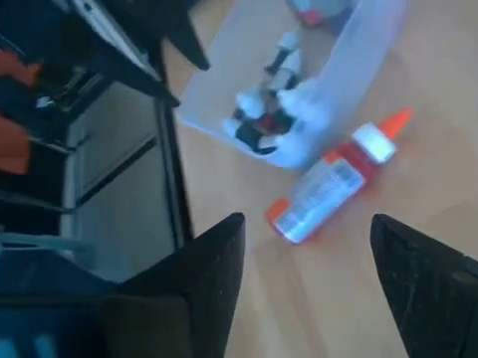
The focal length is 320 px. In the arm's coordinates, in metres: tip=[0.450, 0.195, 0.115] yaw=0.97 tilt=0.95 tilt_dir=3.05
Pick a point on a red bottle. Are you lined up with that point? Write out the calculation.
Red bottle: at (346, 169)
Spot straight below the gripper: (406, 274)
Offset right in the picture: about -0.019 m
Offset up in the picture: about 0.062 m
Picture right, in the arm's axes = (cos(yaw), sin(yaw)) = (cos(0.97), sin(0.97)) = (0.565, 0.825)
Picture up, in the arm's axes = (-sin(yaw), cos(yaw)) = (-0.825, 0.565)
Move = offset right * picture right + offset up * picture up = -0.019 * (0.565, 0.825) + 0.062 * (-0.825, 0.565) = (-0.062, 0.019) m
Goal = tip + move = (0.450, 0.195) + (-0.062, 0.019) = (0.388, 0.214) m
Length of the move = sqrt((-0.062)^2 + 0.019^2) = 0.065 m
Lined up (within 0.02 m)? 0.065 >= 0.02, so no
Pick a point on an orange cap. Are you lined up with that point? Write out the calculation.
Orange cap: at (392, 125)
Spot straight below the gripper: (406, 274)
Offset right in the picture: about 0.012 m, ignoring height (the point only appears left of the landing spot because of the viewpoint)
Offset up in the picture: about 0.089 m
Picture right, in the arm's axes = (cos(yaw), sin(yaw)) = (cos(0.97), sin(0.97)) = (0.565, 0.825)
Picture up, in the arm's axes = (-sin(yaw), cos(yaw)) = (-0.825, 0.565)
Move = offset right * picture right + offset up * picture up = 0.012 * (0.565, 0.825) + 0.089 * (-0.825, 0.565) = (-0.067, 0.060) m
Goal = tip + move = (0.450, 0.195) + (-0.067, 0.060) = (0.383, 0.255) m
Length of the move = sqrt((-0.067)^2 + 0.060^2) = 0.090 m
Lined up (within 0.02 m)? 0.090 >= 0.02, so no
